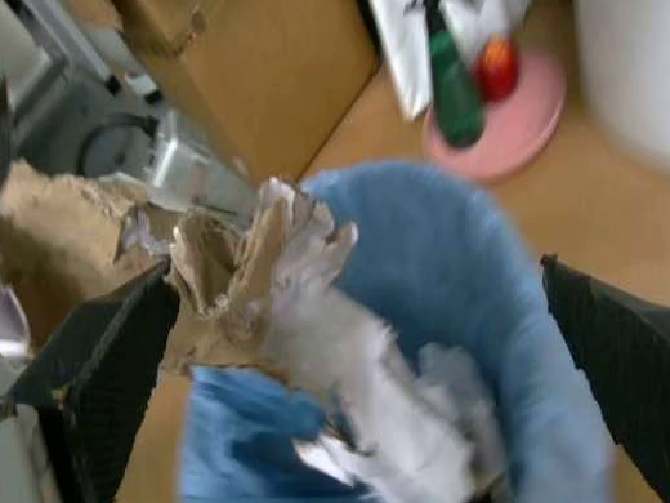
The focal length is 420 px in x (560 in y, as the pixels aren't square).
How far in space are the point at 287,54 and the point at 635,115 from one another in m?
0.548

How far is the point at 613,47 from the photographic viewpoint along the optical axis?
0.507 metres

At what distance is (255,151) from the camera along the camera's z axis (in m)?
0.803

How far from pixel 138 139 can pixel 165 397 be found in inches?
27.71

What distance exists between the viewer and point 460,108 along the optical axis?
66.6cm

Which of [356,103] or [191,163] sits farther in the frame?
[356,103]

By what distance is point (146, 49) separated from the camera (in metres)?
0.755

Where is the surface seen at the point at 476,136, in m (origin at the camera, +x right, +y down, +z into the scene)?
(0.231, -0.141, 0.691)

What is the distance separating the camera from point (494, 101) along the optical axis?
69.8 centimetres

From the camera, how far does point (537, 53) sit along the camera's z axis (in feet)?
2.263

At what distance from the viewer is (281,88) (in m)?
0.796

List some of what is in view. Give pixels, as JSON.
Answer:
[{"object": "brown-and-white paper wad", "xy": [232, 272]}]

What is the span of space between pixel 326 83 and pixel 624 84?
50.9 cm

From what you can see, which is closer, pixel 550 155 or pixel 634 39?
pixel 634 39

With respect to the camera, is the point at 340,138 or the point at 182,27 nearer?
the point at 182,27

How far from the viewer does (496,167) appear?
0.635m

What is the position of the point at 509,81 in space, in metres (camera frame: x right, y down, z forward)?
(0.280, -0.204, 0.679)

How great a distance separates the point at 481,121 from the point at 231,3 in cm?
44.0
